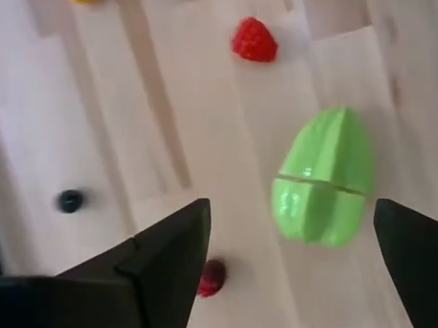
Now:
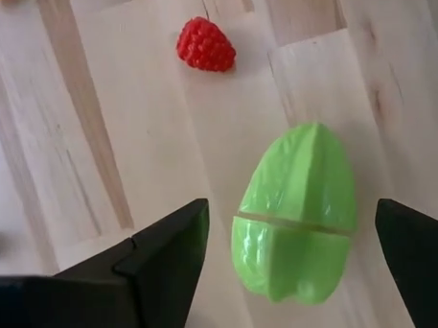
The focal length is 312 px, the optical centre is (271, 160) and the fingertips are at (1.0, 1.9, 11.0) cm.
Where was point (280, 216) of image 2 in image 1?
[313, 179]
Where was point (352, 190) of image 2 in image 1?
[370, 161]
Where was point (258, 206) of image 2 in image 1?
[294, 170]
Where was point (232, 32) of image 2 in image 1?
[275, 28]
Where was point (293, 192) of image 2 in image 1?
[323, 161]
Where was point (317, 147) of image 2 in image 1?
[344, 127]
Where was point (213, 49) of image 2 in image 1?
[261, 44]
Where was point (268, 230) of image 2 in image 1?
[303, 190]
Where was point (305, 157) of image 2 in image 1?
[333, 135]
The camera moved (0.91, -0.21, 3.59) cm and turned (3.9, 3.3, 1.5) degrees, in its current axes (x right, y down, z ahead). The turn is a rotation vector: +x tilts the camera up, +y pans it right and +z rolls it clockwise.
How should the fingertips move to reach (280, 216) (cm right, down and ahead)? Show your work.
In image 1: (313, 179)
Lens distortion: small
With the camera's turn undone = (313, 179) rotated by (-3.9, -3.3, -1.5) degrees = (296, 199)
Shift in y = 199 - 216 = -17 px
Pixels from centre = 199 - 160 = 39 px
Depth = (focal length · move down - pixels from centre · move ahead) / shift = (312 · (-0.21) - 39 · 3.59) / (-17) = (-65.52 - 140.01) / (-17) = -205.53 / (-17) = 12.1 cm
Right of the camera = (x - centre x) · depth / focal length = (280 - 271) · 12.1 / 312 = 0.3 cm
Down from the camera = (y - centre y) · depth / focal length = (216 - 160) · 12.1 / 312 = 2.2 cm
From the fingertips = (right, down, depth) - fingertips = (0.3, 2.2, 12.1) - (1.0, 1.9, 11.0) = (-0.7, 0.3, 1.1) cm
Between the fingers? maybe
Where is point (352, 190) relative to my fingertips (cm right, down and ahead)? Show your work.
In image 1: (370, 161)
Lens distortion: small
With the camera's turn undone = (370, 161) rotated by (-3.9, -3.3, -1.5) degrees = (351, 180)
Shift in y = 180 - 190 = -10 px
Pixels from centre = 180 - 160 = 20 px
Depth = (focal length · move down - pixels from centre · move ahead) / shift = (312 · (-0.21) - 20 · 3.59) / (-10) = (-65.52 - 71.8) / (-10) = -137.32 / (-10) = 13.7 cm
Right of the camera = (x - centre x) · depth / focal length = (352 - 271) · 13.7 / 312 = 3.6 cm
Down from the camera = (y - centre y) · depth / focal length = (190 - 160) · 13.7 / 312 = 1.3 cm
From the fingertips = (right, down, depth) - fingertips = (3.6, 1.3, 13.7) - (1.0, 1.9, 11.0) = (2.6, -0.6, 2.7) cm
Between the fingers? no
